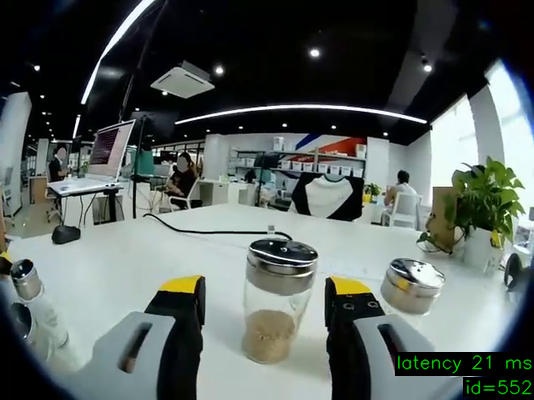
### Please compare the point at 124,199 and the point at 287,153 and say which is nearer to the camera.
The point at 124,199

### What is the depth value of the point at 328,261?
Around 0.378 meters

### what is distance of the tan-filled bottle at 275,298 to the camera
Around 0.110 meters

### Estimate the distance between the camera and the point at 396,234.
Around 0.657 meters

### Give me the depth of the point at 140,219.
Around 0.505 meters

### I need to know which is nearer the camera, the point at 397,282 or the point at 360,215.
The point at 397,282

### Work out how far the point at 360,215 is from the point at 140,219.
Around 1.013 meters

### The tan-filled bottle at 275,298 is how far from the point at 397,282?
Around 0.088 meters

